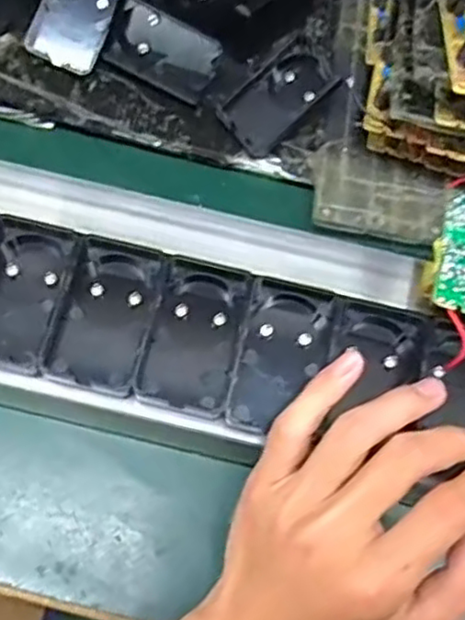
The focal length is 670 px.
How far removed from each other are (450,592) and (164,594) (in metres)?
0.139

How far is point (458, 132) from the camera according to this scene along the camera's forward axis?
368 mm

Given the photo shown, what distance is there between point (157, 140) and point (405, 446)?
0.248 m

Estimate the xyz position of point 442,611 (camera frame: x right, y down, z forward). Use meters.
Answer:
(0.085, 0.122, 0.278)

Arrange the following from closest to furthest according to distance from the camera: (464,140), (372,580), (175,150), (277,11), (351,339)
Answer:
(372,580)
(351,339)
(464,140)
(175,150)
(277,11)

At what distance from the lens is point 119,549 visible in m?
0.343

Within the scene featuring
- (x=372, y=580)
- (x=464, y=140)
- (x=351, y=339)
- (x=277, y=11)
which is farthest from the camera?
(x=277, y=11)

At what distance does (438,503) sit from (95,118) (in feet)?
0.985

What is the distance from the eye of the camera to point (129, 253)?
326 mm

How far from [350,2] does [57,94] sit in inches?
8.52

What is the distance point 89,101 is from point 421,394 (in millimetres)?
273

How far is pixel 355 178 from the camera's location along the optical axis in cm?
41.6

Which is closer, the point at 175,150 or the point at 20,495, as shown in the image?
the point at 20,495

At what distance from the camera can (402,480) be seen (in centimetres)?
26.6

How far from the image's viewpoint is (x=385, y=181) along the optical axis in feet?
1.369

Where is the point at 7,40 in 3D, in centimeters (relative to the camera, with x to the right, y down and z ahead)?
(-14.4, -17.3, 42.5)

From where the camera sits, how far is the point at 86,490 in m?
0.350

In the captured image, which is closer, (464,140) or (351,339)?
(351,339)

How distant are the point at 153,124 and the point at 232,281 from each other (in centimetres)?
14.9

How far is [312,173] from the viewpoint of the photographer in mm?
419

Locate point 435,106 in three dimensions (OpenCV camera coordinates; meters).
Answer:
(0.107, -0.108, 0.361)

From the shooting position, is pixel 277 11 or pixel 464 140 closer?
pixel 464 140

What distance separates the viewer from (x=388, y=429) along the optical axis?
0.277m
